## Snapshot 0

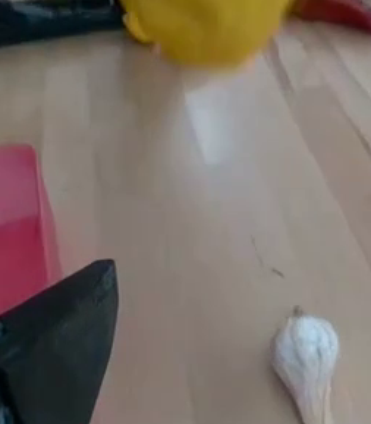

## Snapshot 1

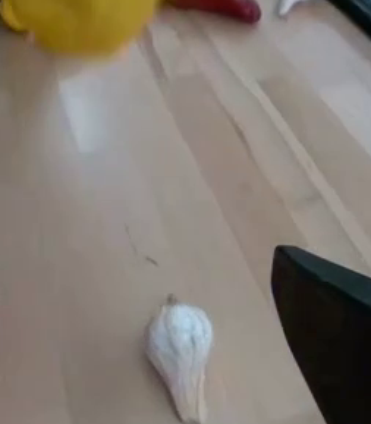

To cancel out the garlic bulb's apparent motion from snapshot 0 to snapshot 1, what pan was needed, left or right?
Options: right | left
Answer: left
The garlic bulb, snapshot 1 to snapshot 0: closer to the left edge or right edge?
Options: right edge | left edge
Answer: right edge
